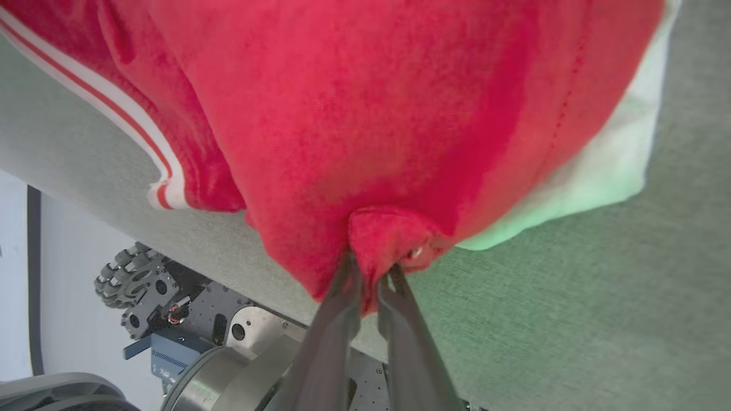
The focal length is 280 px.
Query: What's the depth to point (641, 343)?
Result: approximately 9.5 centimetres
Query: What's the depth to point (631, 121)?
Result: approximately 8.4 centimetres
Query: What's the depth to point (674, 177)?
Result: approximately 8.9 centimetres
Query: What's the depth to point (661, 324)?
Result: approximately 9.3 centimetres
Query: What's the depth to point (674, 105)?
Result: approximately 8.2 centimetres
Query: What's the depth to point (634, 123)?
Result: approximately 8.4 centimetres
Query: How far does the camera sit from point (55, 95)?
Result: approximately 17.7 centimetres
